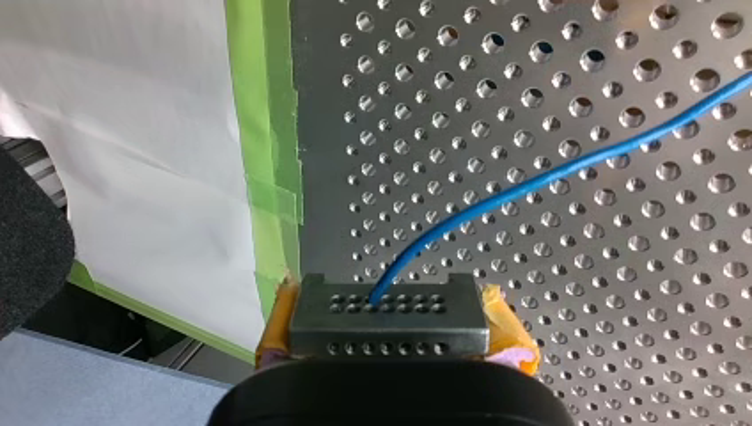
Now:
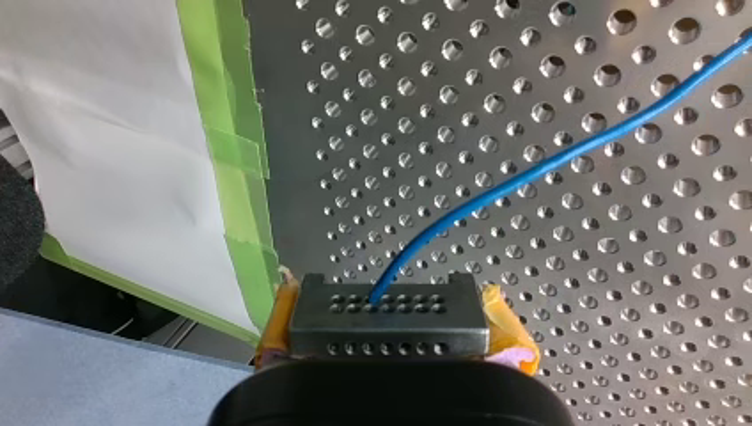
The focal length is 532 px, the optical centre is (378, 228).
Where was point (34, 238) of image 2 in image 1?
[64, 265]
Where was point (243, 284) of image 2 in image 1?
[268, 318]
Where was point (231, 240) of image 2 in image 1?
[261, 277]
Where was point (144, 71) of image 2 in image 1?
[193, 125]
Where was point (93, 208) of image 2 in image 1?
[125, 239]
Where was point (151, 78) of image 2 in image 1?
[199, 131]
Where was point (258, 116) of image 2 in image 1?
[298, 171]
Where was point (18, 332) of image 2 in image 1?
[44, 355]
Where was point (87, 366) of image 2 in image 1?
[109, 389]
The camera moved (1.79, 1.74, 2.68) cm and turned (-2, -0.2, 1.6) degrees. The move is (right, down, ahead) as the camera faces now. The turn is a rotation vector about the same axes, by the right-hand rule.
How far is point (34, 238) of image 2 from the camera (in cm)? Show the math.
Same point in image 1: (64, 265)
Lens distortion: small
Without the rotation = (64, 265) rotated by (2, 0.2, -1.6) degrees = (68, 255)
Shift in x = 68 - 34 = 34 px
Pixels from centre = 68 - 378 = -310 px
Depth = (focal length * move right - pixels from centre * move ahead) / shift = (532 * 1.79 - (-310) * 2.68) / 34 = (952.28 - (-830.8)) / 34 = 1783.08 / 34 = 52.4 cm
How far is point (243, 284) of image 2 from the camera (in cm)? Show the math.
Same point in image 1: (268, 318)
Lens distortion: small
Without the rotation = (268, 318) rotated by (2, 0.2, -1.6) degrees = (273, 302)
Shift in x = 273 - 243 = 30 px
Pixels from centre = 273 - 378 = -105 px
Depth = (focal length * move right - pixels from centre * move ahead) / shift = (532 * 1.79 - (-105) * 2.68) / 30 = (952.28 - (-281.4)) / 30 = 1233.68 / 30 = 41.1 cm
